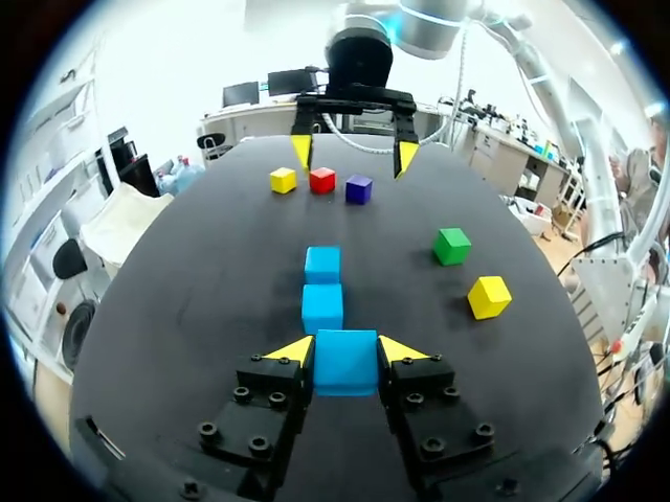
* **point <245, 233> or the blue cube at pixel <345, 362> in front:** The blue cube at pixel <345, 362>
* **point <295, 179> or point <338, 161> in front:** Point <295, 179>
* **point <261, 201> or point <526, 326> in front:** Point <526, 326>
* **point <493, 113> or point <488, 278> in front:** Point <488, 278>
* **Euclidean point <526, 326>–the blue cube at pixel <345, 362>:** 0.213 m
* **spatial distance point <493, 113> to point <488, 278>:** 2.219 m
